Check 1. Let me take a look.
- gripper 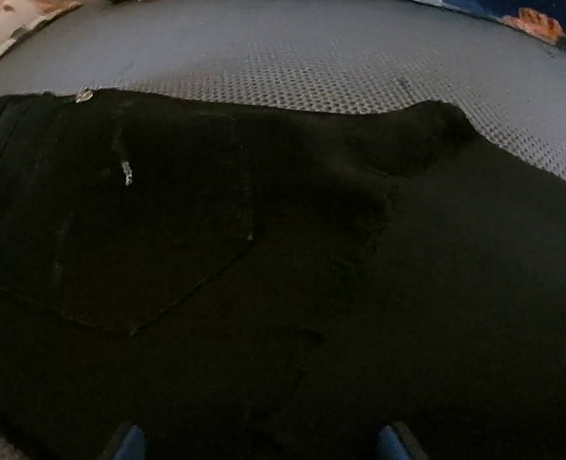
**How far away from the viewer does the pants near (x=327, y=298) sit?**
5.5in.

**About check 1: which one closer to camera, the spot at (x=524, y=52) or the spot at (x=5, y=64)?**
The spot at (x=524, y=52).

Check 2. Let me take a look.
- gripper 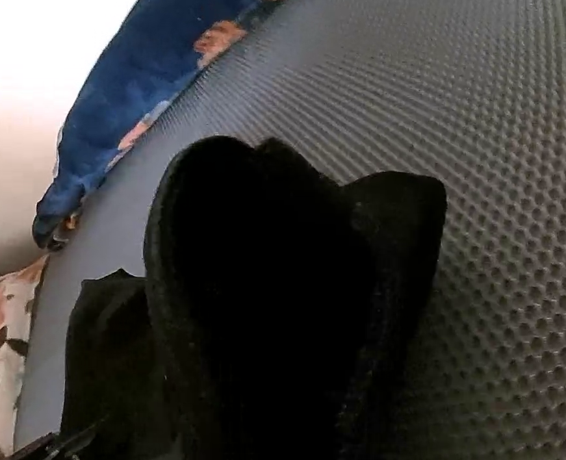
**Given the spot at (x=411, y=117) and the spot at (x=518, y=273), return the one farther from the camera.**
The spot at (x=411, y=117).

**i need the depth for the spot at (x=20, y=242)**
36.3in.

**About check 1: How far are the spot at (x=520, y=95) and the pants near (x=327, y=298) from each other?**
9.9in.

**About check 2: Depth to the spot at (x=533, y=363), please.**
4.0in.

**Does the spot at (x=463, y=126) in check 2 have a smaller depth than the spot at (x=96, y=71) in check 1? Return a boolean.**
True

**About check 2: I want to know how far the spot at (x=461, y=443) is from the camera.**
4.2in.

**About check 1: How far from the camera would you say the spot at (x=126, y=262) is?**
6.2in.

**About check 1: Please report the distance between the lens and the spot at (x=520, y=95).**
10.4in.

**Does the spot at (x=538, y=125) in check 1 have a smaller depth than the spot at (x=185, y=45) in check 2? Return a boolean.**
True

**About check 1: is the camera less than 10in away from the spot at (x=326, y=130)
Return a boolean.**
True

